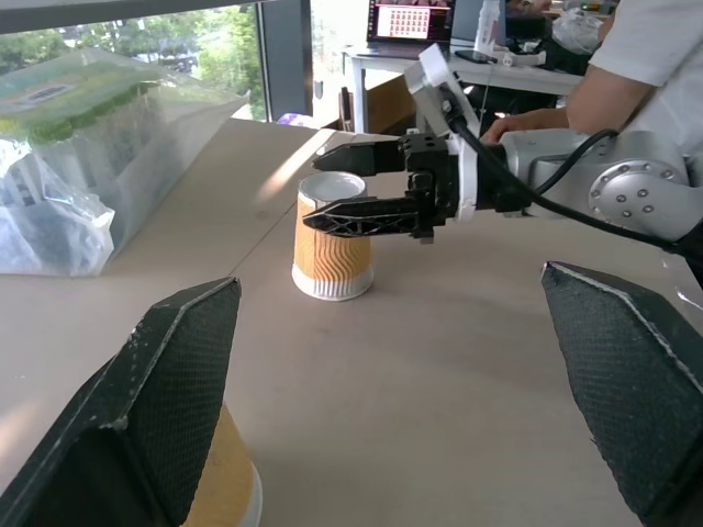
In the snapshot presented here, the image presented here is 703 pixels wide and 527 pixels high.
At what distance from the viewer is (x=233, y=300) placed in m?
0.101

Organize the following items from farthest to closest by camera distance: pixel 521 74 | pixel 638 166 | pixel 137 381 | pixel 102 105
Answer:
1. pixel 521 74
2. pixel 102 105
3. pixel 638 166
4. pixel 137 381

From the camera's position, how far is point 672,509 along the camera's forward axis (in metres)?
0.063

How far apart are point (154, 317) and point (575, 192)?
278 millimetres

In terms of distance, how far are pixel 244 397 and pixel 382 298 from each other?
0.143 meters

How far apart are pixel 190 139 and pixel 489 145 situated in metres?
0.373

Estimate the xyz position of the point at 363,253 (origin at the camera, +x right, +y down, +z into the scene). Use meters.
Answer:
(0.009, -0.010, 0.349)

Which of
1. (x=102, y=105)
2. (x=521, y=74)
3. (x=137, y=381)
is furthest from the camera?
(x=521, y=74)

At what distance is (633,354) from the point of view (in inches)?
2.69

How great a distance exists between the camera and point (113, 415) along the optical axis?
0.185 ft

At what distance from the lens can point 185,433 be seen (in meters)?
0.070

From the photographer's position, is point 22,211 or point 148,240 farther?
point 148,240

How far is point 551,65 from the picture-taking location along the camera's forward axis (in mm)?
1181

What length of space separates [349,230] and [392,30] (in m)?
1.252

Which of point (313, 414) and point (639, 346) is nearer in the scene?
point (639, 346)

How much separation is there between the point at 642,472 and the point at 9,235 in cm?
42.9

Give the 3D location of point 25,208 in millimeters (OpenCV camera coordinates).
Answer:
(-249, -44, 326)

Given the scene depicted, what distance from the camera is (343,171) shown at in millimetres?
346

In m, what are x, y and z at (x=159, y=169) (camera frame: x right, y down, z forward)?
(-0.207, -0.104, 0.464)

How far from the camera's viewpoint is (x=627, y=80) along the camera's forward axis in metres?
0.658

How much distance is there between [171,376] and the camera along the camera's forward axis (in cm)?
6.6

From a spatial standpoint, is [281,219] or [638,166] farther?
[281,219]

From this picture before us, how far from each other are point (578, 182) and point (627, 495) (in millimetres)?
243
